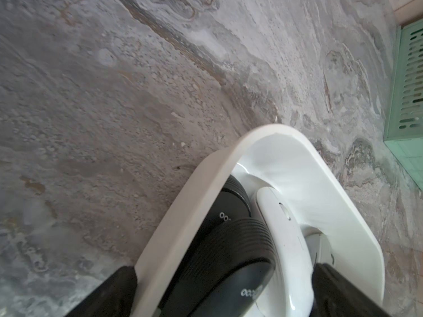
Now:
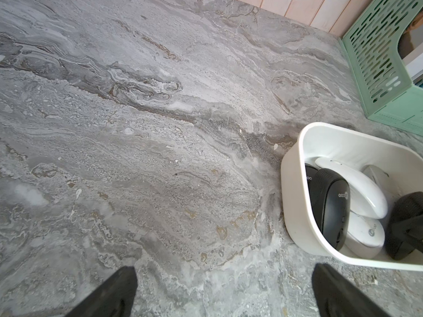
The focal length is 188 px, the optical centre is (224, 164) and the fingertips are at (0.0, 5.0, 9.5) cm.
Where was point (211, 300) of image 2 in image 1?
out of view
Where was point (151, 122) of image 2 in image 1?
[153, 53]
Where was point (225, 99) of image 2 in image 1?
[271, 58]
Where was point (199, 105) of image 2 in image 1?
[235, 53]
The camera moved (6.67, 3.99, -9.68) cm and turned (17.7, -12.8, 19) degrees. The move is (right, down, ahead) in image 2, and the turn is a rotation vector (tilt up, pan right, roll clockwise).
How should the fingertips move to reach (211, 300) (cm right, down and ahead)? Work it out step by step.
Match in image 1: out of view, so can't triangulate
Estimated depth ≈ 19.3 cm
Right of the camera ≈ -1.3 cm
Down from the camera ≈ 13.1 cm
From the fingertips = (right, down, depth) - fingertips = (-1.3, 13.1, 19.3) - (0.0, 5.0, 9.5) = (-1.3, 8.1, 9.8) cm
Would closing now pinch that exact spot? no
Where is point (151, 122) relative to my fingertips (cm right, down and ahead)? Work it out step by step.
Match in image 1: (153, 53)
Lens distortion: small
Corrected for the turn = (153, 53) rotated by (-17.7, 12.8, -19) degrees = (184, 142)
Parallax in x = 184 - 151 = 33 px
Pixels from centre = 184 - 224 = -40 px
Depth = (focal length × move right - pixels from centre × move ahead) / parallax = (188 × 6.67 - (-40) × (-9.68)) / 33 = (1253.96 - 387.2) / 33 = 866.76 / 33 = 26.3 cm
Right of the camera ≈ -10.2 cm
Down from the camera ≈ -5.5 cm
From the fingertips = (right, down, depth) - fingertips = (-10.2, -5.5, 26.3) - (0.0, 5.0, 9.5) = (-10.2, -10.5, 16.8) cm
Would closing now pinch that exact spot? no
